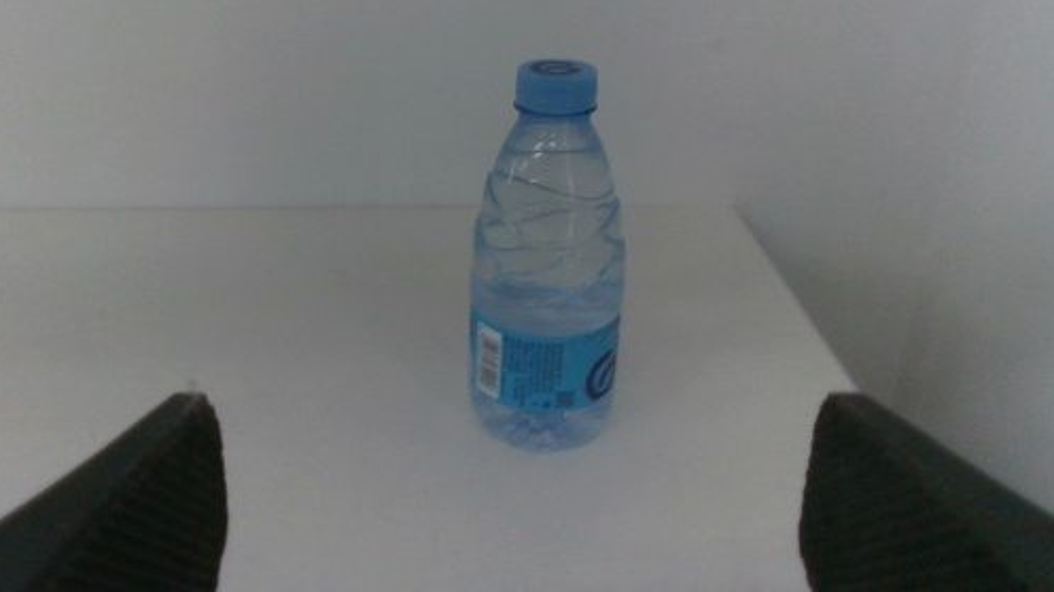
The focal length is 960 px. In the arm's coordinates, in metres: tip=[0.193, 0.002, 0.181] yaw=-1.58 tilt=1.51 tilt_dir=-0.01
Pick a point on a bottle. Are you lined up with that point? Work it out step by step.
Bottle: at (546, 281)
Where the gripper would land if lowered straight down: below the picture
Error right in the picture: about 0.031 m
Error up in the picture: about 0.252 m
Picture right, in the arm's axes = (cos(yaw), sin(yaw)) = (cos(-1.58), sin(-1.58)) = (-0.009, -1.000)
Picture up, in the arm's axes = (-sin(yaw), cos(yaw)) = (1.000, -0.009)
Move = error right * picture right + error up * picture up = 0.031 * (-0.009, -1.000) + 0.252 * (1.000, -0.009) = (0.252, -0.033) m
Target = tip + move = (0.193, 0.002) + (0.252, -0.033) = (0.445, -0.031) m
Distance to move = sqrt(0.252^2 + (-0.033)^2) = 0.254 m
Lined up (within 0.02 m)? 0.254 >= 0.02, so no
